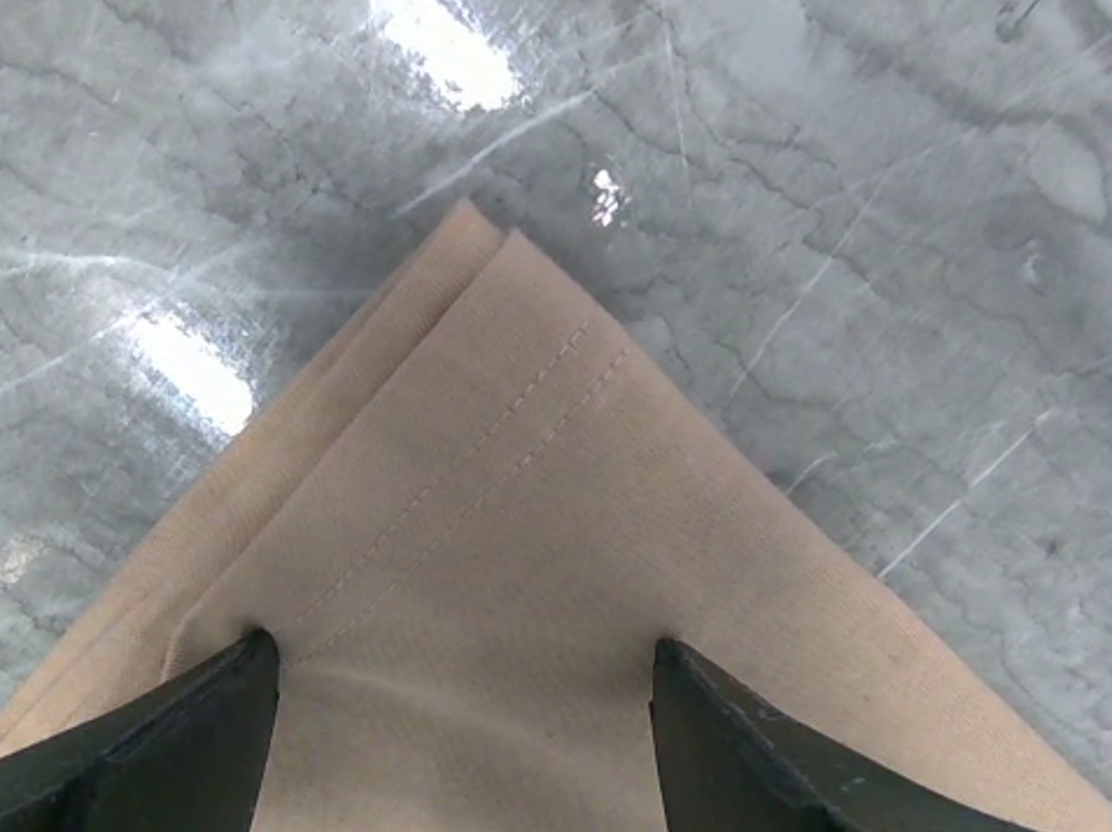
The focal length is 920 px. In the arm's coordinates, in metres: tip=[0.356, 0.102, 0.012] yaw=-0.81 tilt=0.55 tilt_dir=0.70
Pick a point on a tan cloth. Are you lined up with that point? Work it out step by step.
Tan cloth: pixel (474, 513)
Spot straight below the gripper: (457, 641)
Gap right in the image ≈ 0.002 m
Gap up in the image ≈ 0.023 m
Image right, in the arm's axes = (cos(yaw), sin(yaw)) = (cos(-0.81), sin(-0.81)) = (0.689, -0.724)
Image up, in the arm's axes = (-sin(yaw), cos(yaw)) = (0.724, 0.689)
Move = gap right × image right + gap up × image up = 0.002 × (0.689, -0.724) + 0.023 × (0.724, 0.689) = (0.018, 0.014) m
Goal = tip + move = (0.356, 0.102) + (0.018, 0.014) = (0.374, 0.116) m
Distance to move = √(0.018² + 0.014²) = 0.023 m
Lined up (within 0.02 m)? 0.023 ≥ 0.02, so no
